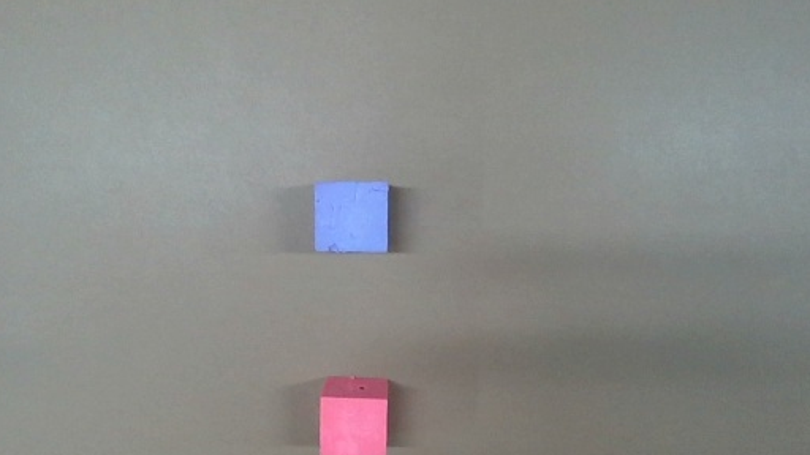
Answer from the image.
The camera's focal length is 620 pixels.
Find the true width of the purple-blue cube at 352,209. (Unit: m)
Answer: I'd estimate 0.061 metres.
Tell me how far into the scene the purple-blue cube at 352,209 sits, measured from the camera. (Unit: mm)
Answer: Around 515 millimetres.
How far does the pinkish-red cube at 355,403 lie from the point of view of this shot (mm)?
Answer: That's 544 millimetres.
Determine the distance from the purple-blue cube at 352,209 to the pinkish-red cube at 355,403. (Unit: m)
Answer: Somewhere around 0.171 metres.
